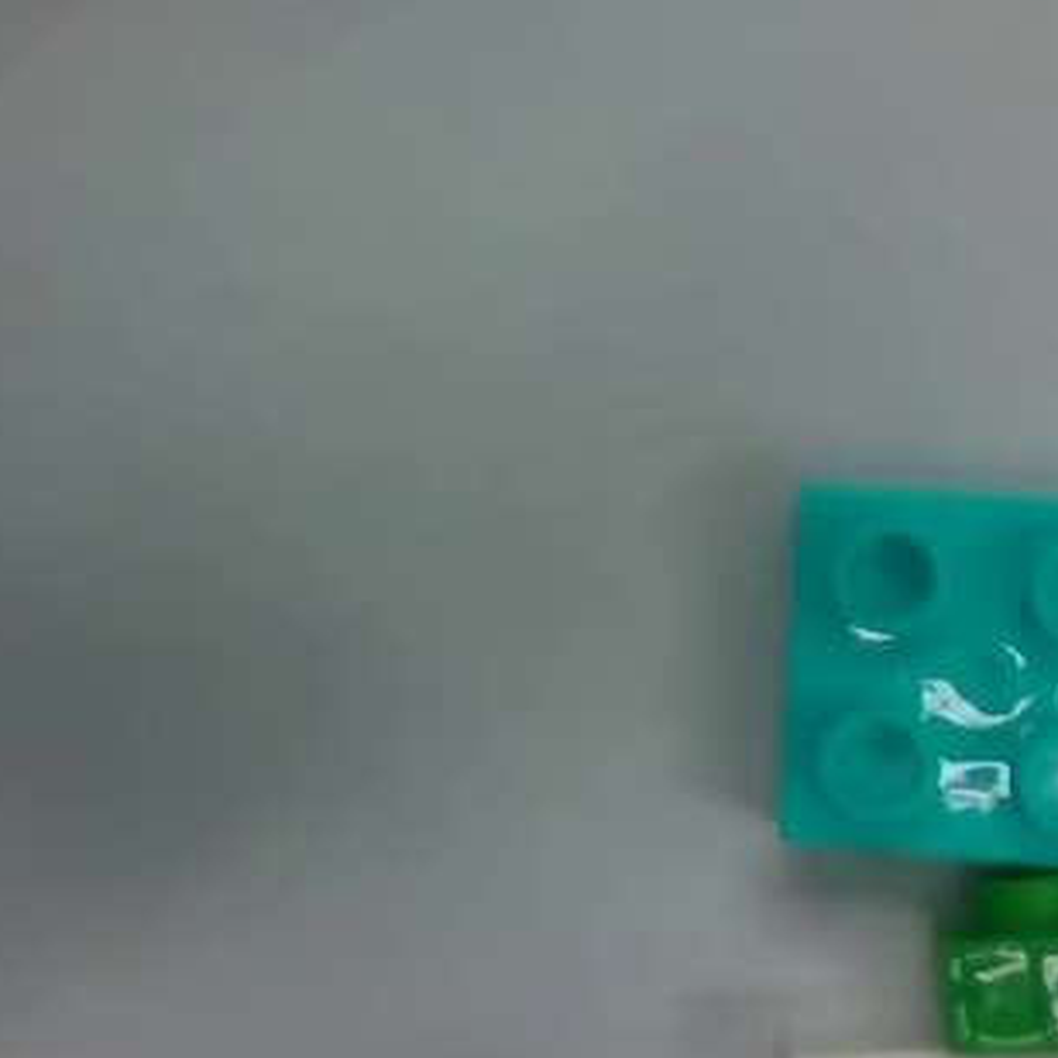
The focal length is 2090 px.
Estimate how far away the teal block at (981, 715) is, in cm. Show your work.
Real span ≈ 3.0 cm
Edges: (973, 859), (995, 495)
Span in the image = √((995 - 973)² + (859 - 495)²) = 365 px
Distance = focal length · real span / span in the image = 2090 · 3.0 / 365 = 17.2 cm
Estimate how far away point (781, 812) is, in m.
0.177
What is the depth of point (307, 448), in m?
0.196
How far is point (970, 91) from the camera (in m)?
0.182
